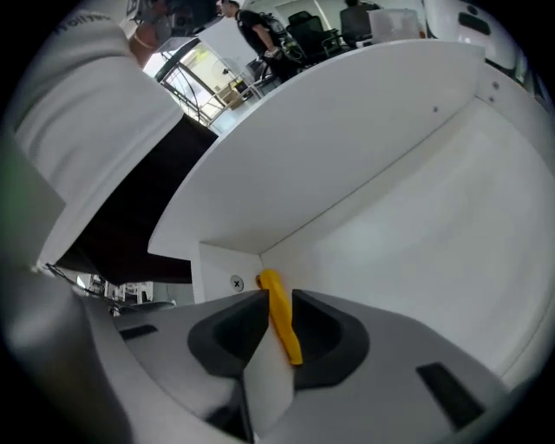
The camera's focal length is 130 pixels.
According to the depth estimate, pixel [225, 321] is 6 cm from the camera.
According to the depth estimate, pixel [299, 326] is 9 cm from the camera.
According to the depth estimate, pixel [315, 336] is 7 cm from the camera.
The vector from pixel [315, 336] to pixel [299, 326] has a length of 2 cm.
